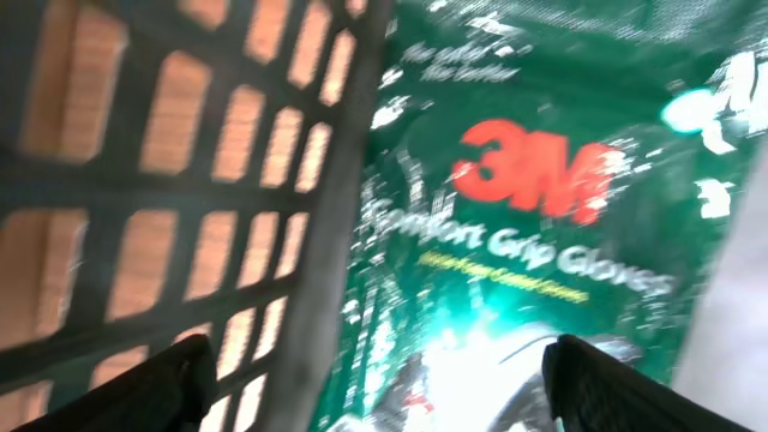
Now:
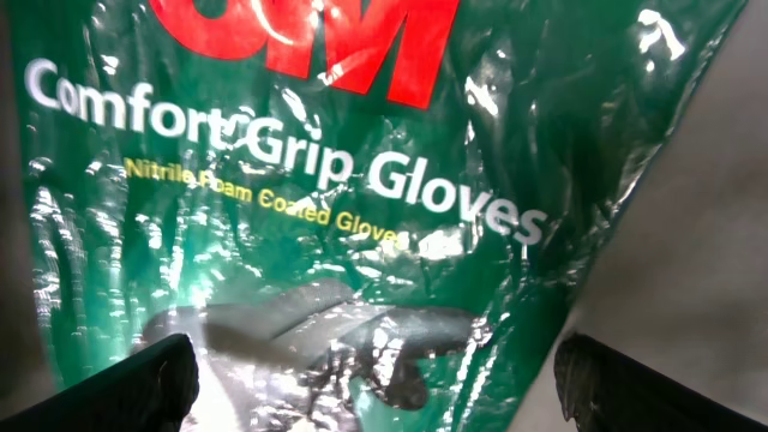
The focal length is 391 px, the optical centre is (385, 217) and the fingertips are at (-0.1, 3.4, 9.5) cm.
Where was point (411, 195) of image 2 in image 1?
[589, 269]
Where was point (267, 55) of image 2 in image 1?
[512, 198]
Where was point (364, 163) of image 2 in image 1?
[560, 252]
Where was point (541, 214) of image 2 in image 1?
[670, 276]
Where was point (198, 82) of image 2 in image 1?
[471, 216]
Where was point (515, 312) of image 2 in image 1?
[658, 334]
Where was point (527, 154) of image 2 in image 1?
[649, 245]
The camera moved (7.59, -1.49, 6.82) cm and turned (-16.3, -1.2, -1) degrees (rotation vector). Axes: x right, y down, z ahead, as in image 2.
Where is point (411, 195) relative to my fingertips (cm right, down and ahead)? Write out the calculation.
Same point in image 1: (589, 269)
Lens distortion: small
With the camera's turn undone = (589, 269) rotated by (16.3, 1.2, 1) degrees = (600, 161)
Parallax in x = 600 - 411 = 189 px
Pixels from centre = 600 - 385 = 215 px
Depth = (focal length * move right - pixels from centre * move ahead) / parallax = (391 * 7.59 - 215 * 6.82) / 189 = (2967.69 - 1466.3) / 189 = 1501.39 / 189 = 7.9 cm
Right of the camera = (x - centre x) * depth / focal length = (411 - 385) * 7.9 / 391 = 0.5 cm
Down from the camera = (y - centre y) * depth / focal length = (195 - 217) * 7.9 / 391 = -0.4 cm
From the fingertips = (right, down, depth) - fingertips = (0.5, -0.4, 7.9) - (-0.1, 3.4, 9.5) = (0.6, -3.8, -1.6) cm
Would the fingertips close on that exact spot? no
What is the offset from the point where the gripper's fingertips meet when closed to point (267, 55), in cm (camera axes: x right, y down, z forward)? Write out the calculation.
Same point in image 1: (512, 198)
Lens distortion: small
With the camera's turn undone = (512, 198) rotated by (16.3, 1.2, 1) degrees = (530, 84)
Parallax in x = 530 - 267 = 263 px
Pixels from centre = 530 - 385 = 145 px
Depth = (focal length * move right - pixels from centre * move ahead) / parallax = (391 * 7.59 - 145 * 6.82) / 263 = (2967.69 - 988.9) / 263 = 1978.79 / 263 = 7.5 cm
Right of the camera = (x - centre x) * depth / focal length = (267 - 385) * 7.5 / 391 = -2.3 cm
Down from the camera = (y - centre y) * depth / focal length = (55 - 217) * 7.5 / 391 = -3.1 cm
From the fingertips = (right, down, depth) - fingertips = (-2.3, -3.1, 7.5) - (-0.1, 3.4, 9.5) = (-2.2, -6.5, -2.0) cm
Would the fingertips close on that exact spot? no
